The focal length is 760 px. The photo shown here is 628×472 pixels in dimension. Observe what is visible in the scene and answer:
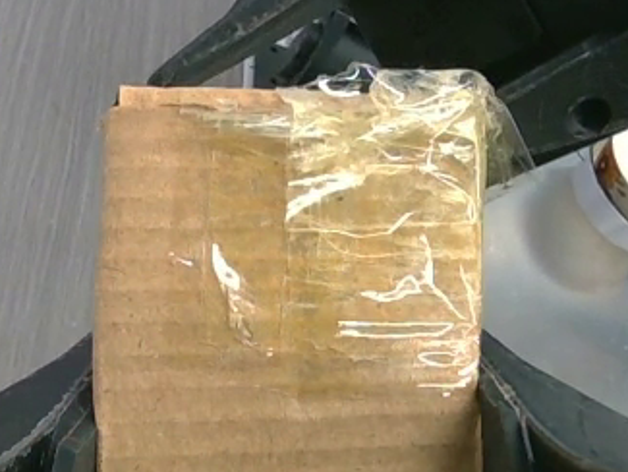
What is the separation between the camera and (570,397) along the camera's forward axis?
93 mm

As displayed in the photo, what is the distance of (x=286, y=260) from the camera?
0.096 metres

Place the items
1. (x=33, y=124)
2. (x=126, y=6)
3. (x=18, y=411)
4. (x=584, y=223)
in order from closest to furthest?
(x=18, y=411), (x=33, y=124), (x=126, y=6), (x=584, y=223)

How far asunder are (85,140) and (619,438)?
1.749 ft

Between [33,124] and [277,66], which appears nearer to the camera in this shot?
[33,124]

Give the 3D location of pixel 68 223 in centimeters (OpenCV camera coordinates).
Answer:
(-16.9, -0.9, 52.2)

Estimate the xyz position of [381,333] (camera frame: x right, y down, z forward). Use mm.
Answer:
(9, 12, 96)

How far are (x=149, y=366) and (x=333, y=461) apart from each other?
0.025m

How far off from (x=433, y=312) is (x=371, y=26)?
0.433 ft

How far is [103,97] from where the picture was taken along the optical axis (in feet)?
1.937

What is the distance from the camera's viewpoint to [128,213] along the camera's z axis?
0.096 meters

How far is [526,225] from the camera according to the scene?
2.462ft

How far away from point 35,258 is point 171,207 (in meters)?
0.435

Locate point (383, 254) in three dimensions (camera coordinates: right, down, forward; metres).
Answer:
(0.009, 0.002, 0.098)

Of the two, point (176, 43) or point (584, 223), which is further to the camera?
point (584, 223)

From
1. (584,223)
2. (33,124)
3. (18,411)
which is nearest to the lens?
(18,411)

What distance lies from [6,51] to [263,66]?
0.214 m

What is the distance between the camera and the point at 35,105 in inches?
21.91

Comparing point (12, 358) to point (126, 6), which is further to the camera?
point (126, 6)

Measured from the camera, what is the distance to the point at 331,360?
0.095 meters

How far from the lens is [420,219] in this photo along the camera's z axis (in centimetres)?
9.9

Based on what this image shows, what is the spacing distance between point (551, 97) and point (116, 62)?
509mm

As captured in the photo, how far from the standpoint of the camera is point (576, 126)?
0.165 m
